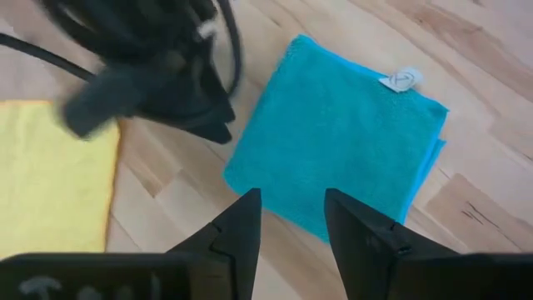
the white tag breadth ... 21mm
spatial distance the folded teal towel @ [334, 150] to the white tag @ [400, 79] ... 89mm
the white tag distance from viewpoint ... 248mm
